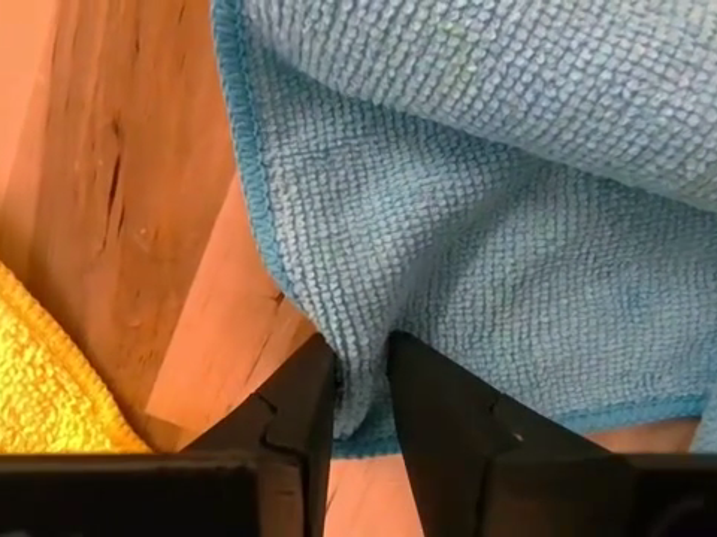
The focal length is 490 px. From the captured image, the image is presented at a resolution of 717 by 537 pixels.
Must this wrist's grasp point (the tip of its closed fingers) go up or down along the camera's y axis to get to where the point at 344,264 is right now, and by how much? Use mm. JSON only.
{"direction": "up", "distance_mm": 21}

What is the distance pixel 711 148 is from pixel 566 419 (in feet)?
0.205

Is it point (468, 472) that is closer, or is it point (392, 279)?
point (468, 472)

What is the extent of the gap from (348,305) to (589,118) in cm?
5.2

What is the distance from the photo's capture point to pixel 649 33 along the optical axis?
0.080 m

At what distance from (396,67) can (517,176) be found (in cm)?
3.3

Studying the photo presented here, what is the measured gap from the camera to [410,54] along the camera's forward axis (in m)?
0.079

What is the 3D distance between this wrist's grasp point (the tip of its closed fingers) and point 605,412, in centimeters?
5.5

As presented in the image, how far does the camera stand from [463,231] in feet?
0.328

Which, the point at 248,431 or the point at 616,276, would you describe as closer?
the point at 248,431

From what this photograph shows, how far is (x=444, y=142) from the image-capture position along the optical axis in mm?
94

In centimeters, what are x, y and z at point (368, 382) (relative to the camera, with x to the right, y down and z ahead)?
(0.2, 2.3, 9.9)

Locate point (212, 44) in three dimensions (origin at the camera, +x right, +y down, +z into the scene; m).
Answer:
(-0.026, -0.041, 0.086)

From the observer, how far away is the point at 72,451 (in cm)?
10.3

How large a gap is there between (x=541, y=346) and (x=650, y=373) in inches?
1.05

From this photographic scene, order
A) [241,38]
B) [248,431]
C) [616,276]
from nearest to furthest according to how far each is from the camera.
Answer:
[248,431]
[241,38]
[616,276]

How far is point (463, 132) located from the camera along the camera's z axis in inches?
3.68

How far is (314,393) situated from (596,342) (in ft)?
0.224

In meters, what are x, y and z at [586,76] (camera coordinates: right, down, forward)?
(0.036, -0.031, 0.080)

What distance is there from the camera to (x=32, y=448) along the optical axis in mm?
102

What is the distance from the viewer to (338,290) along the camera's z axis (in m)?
0.093

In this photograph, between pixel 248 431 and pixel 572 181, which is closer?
pixel 248 431

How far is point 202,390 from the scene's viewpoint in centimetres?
10.4

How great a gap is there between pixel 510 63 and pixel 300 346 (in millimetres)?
62

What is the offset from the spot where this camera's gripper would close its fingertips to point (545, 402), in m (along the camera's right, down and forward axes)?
(0.039, 0.010, 0.001)

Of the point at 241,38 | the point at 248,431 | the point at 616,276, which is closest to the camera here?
the point at 248,431

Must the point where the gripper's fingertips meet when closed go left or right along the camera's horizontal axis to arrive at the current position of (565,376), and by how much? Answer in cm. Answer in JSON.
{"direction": "right", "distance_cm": 4.3}
